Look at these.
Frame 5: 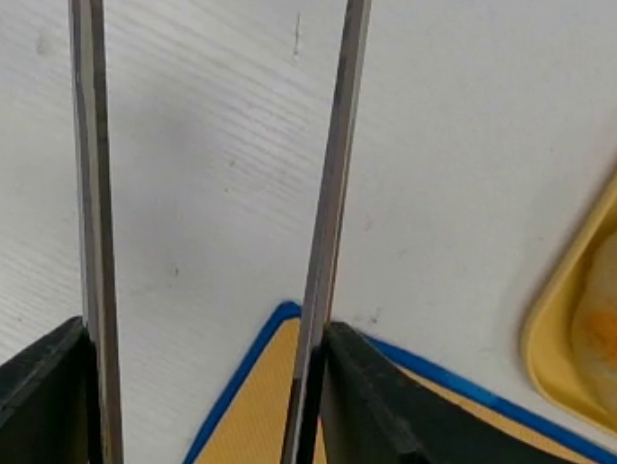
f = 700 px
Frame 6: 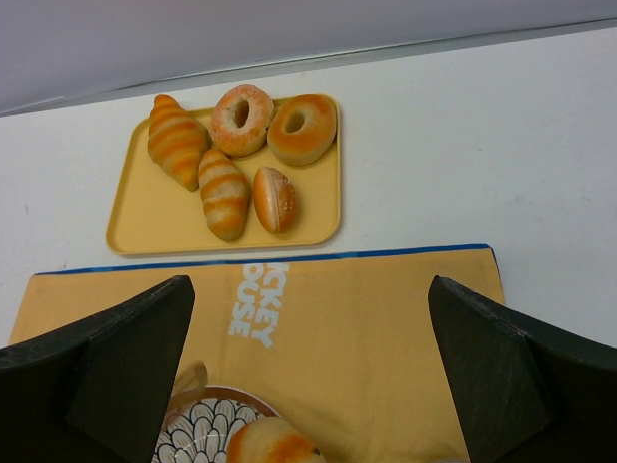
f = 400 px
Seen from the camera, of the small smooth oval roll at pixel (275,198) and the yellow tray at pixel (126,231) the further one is the yellow tray.
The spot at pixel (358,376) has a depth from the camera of 38.6 cm.
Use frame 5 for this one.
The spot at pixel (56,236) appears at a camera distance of 29.8 cm.
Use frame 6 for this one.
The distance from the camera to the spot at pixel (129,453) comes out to 9.9 cm.
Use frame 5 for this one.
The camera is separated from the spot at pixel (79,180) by 29.6 cm.
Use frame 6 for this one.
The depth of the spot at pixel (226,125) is 51.2 cm.
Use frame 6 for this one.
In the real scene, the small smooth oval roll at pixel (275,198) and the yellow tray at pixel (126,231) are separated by 22.3 cm, point to point.
